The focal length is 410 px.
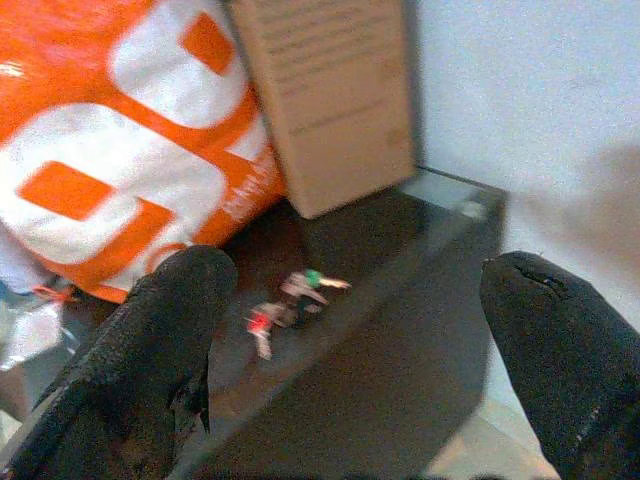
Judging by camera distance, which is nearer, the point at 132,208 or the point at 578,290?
the point at 578,290

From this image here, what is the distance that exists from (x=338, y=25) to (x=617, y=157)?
33.0 cm

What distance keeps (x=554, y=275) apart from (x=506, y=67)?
46.4 cm

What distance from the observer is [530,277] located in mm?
84

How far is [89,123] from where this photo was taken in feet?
1.241

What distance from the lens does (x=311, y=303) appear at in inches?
17.41

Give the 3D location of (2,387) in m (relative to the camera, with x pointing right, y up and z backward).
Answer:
(-0.353, -0.162, -0.446)

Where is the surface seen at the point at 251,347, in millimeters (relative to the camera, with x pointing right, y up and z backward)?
(-75, -111, -421)

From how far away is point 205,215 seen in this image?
1.593ft

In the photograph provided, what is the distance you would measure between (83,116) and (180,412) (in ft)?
1.273

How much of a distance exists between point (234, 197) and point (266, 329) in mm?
176

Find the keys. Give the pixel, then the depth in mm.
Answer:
[302,284], 463 mm

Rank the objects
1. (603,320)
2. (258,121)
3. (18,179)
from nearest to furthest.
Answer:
(603,320) < (18,179) < (258,121)

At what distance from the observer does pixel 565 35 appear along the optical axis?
0.406 m

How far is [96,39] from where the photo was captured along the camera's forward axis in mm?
356

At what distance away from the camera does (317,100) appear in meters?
0.471

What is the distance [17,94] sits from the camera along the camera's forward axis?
0.344 meters

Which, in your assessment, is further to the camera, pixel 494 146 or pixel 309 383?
pixel 494 146
